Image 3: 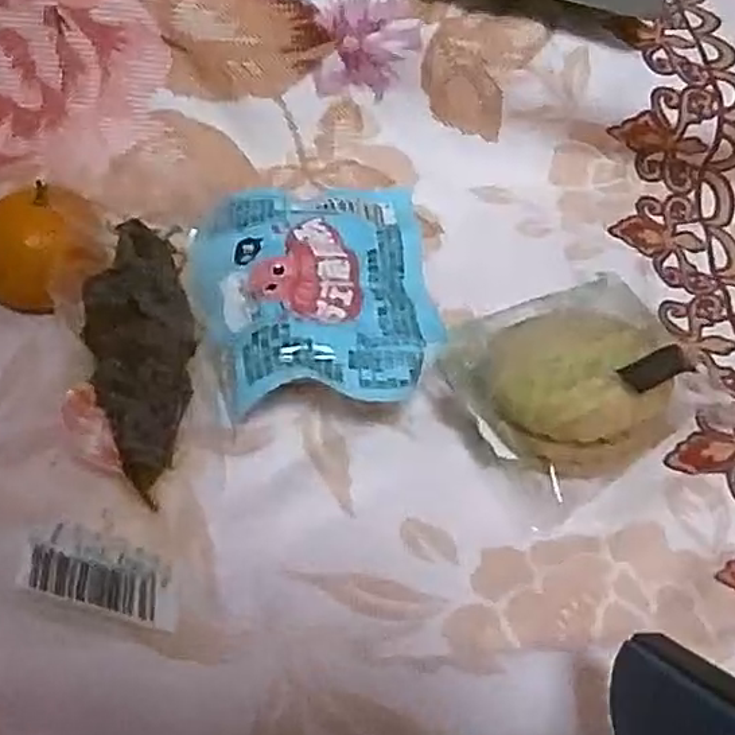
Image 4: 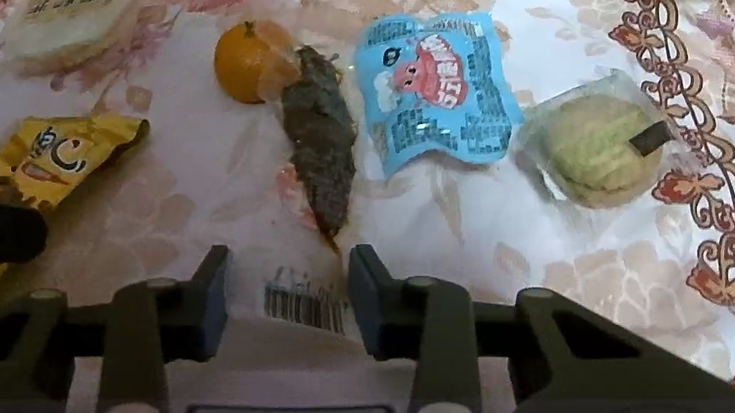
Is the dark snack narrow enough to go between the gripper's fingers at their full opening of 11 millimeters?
no
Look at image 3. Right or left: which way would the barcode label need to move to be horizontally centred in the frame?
right
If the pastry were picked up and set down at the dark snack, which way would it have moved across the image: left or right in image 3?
left
